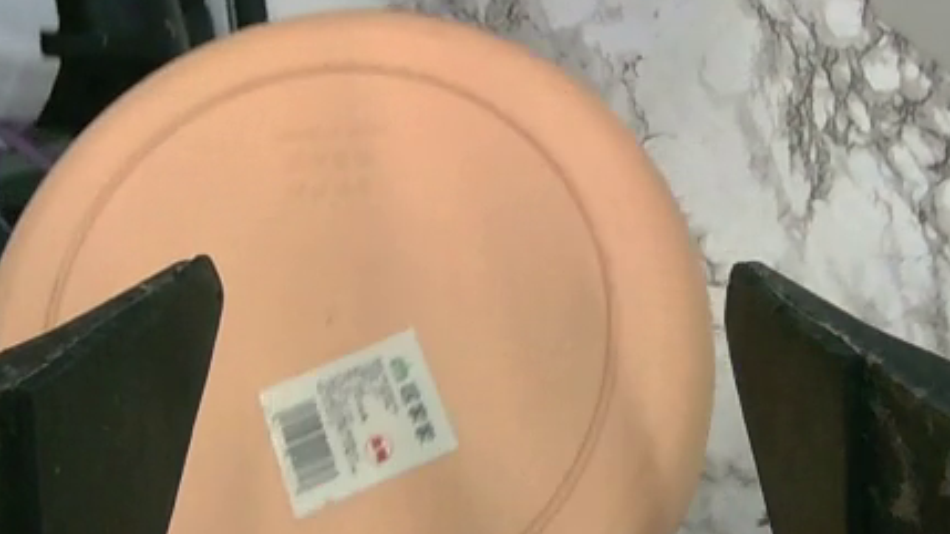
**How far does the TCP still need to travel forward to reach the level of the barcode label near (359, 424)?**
~0.4 inches

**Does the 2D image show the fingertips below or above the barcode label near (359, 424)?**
above

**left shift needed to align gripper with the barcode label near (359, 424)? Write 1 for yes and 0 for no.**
1

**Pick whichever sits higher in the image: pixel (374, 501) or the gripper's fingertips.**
the gripper's fingertips

